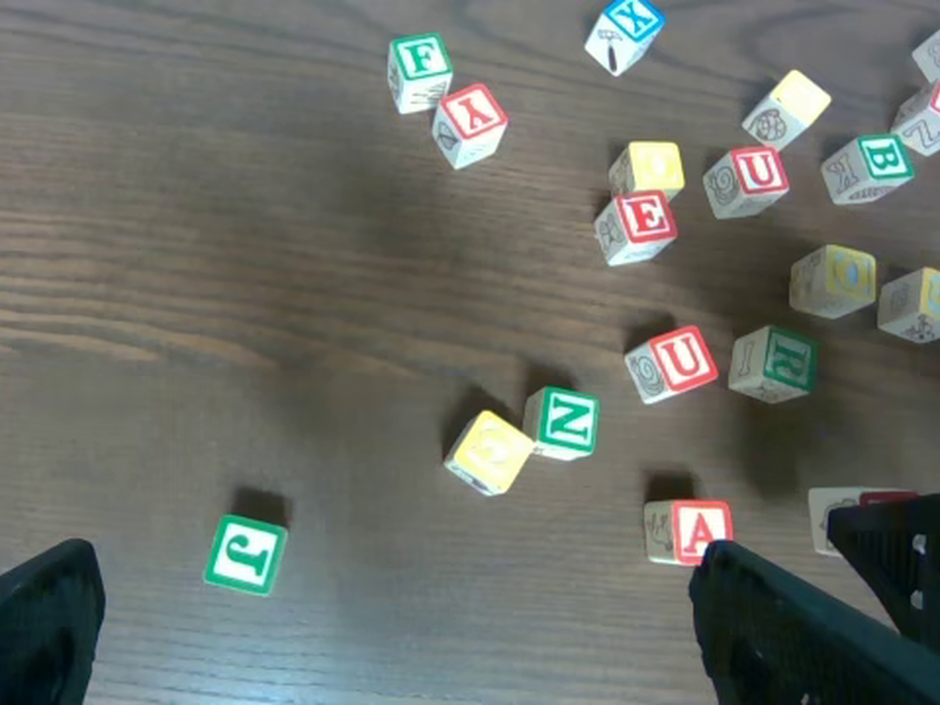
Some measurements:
**If the yellow block at pixel (799, 94) and the cube at pixel (245, 555) are sorted by x with reverse=True, which ends up last, the cube at pixel (245, 555) or the yellow block at pixel (799, 94)?**
the cube

**Were the cube at pixel (245, 555) swapped with the yellow block at pixel (799, 94), would the cube at pixel (245, 555) move toward the left side of the frame?**
no

**With a gradient filter shading the lower part of the frame, which of the yellow block at pixel (799, 94) or the cube at pixel (245, 555) receives heavier shading?**
the cube

